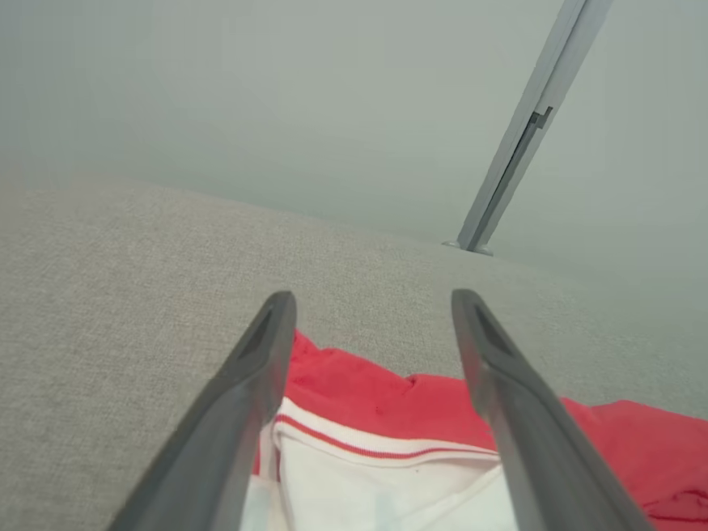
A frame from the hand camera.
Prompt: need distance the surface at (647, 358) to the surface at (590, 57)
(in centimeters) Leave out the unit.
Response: 48.9

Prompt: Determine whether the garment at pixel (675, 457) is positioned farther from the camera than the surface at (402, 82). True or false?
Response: false

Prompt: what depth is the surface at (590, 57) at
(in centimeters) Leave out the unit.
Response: 57.7

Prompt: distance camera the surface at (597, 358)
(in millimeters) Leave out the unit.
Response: 300

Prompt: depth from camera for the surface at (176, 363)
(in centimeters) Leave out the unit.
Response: 21.0

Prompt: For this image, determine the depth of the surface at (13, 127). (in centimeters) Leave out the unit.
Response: 62.1

